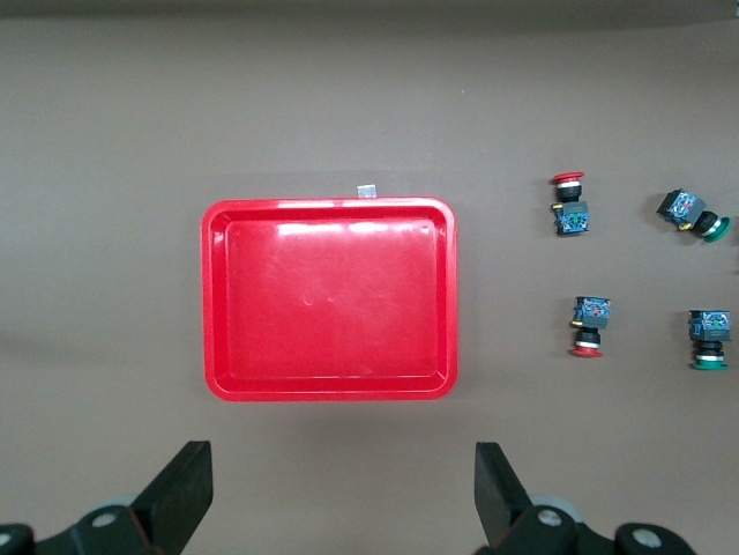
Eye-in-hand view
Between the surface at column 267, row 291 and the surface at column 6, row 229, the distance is 373 millimeters.
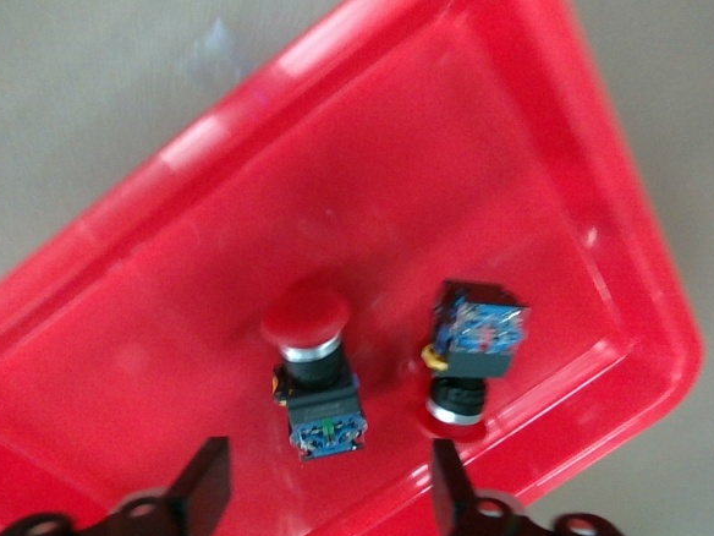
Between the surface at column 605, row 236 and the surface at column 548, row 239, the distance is 26 millimeters.
